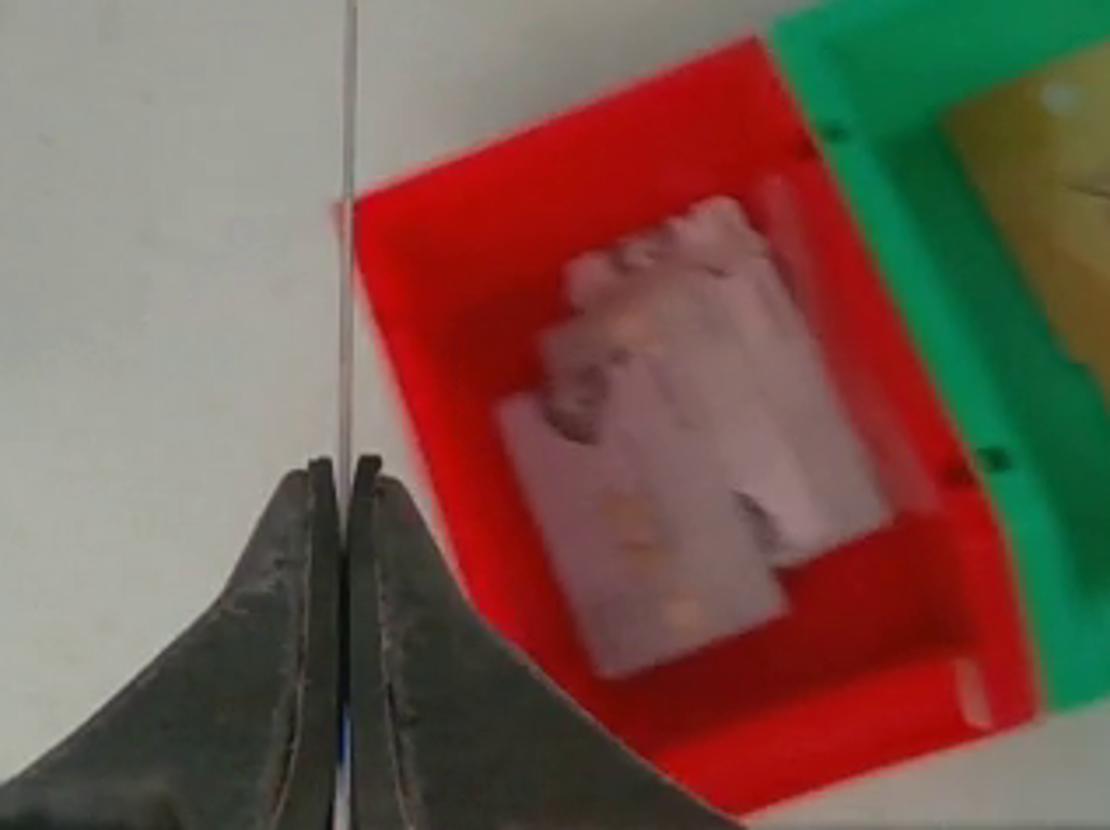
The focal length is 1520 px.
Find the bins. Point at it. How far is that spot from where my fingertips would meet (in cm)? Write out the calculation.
Where the fingertips would meet: pixel (343, 501), depth ≈ 14.9 cm
Bins: pixel (901, 358), depth ≈ 35.4 cm
Ahead = object depth - fingertip depth = 35.4 - 14.9 = 20.5 cm
Right of the fingertips ≈ 12.9 cm
Down from the fingertips ≈ -1.0 cm
Total distance = √(ahead² + right² + down²) = √(20.5² + 12.9² + (-1.0)²) = 24.2 cm
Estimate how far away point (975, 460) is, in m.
0.340
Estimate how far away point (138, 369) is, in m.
0.487
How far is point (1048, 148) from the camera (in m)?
0.430
